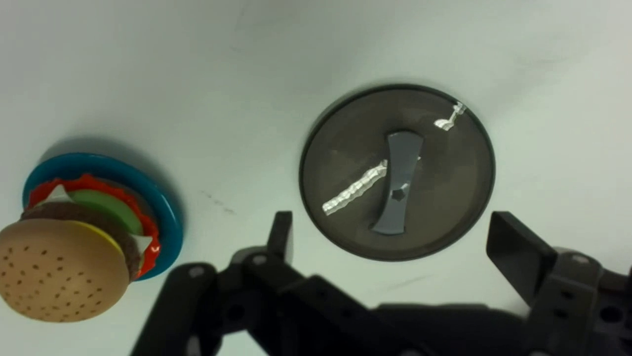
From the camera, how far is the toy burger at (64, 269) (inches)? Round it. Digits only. 7
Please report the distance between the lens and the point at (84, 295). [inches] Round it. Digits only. 7
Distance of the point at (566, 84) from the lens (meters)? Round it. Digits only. 0.19
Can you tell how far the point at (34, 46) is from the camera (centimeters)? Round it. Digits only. 20
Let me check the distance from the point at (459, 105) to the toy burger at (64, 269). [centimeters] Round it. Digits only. 22
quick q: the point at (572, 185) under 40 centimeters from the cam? Yes.
